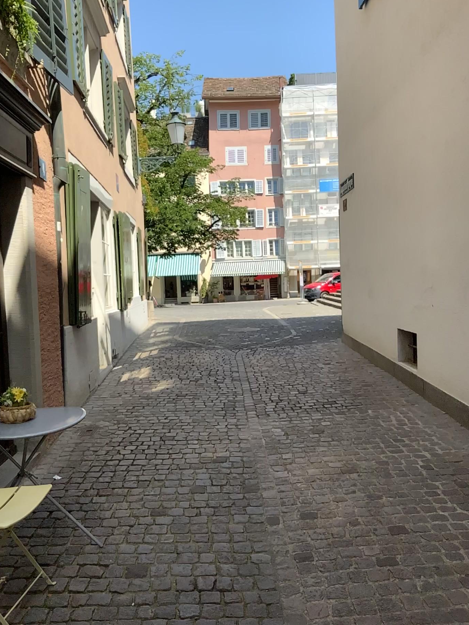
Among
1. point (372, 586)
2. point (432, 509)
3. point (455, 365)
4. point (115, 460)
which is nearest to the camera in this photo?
point (372, 586)

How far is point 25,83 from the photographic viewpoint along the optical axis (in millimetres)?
4068

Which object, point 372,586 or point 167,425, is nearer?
point 372,586

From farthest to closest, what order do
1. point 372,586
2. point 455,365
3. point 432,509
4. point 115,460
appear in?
point 455,365, point 115,460, point 432,509, point 372,586

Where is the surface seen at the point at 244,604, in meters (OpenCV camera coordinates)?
(0.04, 1.23, 2.32)

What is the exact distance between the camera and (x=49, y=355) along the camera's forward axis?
4.35 meters

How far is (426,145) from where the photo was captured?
15.9 ft

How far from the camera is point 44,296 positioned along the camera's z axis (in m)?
4.32

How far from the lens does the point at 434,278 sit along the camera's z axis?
4886mm

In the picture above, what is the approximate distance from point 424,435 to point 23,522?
2.85 m

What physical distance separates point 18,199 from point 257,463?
8.43 ft

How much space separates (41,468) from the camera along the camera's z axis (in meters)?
3.73

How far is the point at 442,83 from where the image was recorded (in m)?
4.47

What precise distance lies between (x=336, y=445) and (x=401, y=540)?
1.38 m

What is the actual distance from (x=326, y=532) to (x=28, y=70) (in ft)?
12.5

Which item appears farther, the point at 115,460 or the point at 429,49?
the point at 429,49

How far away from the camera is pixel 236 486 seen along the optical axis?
11.4ft

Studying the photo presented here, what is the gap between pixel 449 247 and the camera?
460 cm

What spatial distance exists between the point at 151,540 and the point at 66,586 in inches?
19.7

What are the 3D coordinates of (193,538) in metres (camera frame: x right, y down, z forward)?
(-0.21, 1.17, 2.86)

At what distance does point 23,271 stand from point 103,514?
6.33ft

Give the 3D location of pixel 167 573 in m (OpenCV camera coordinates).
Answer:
(-0.31, 1.21, 2.55)
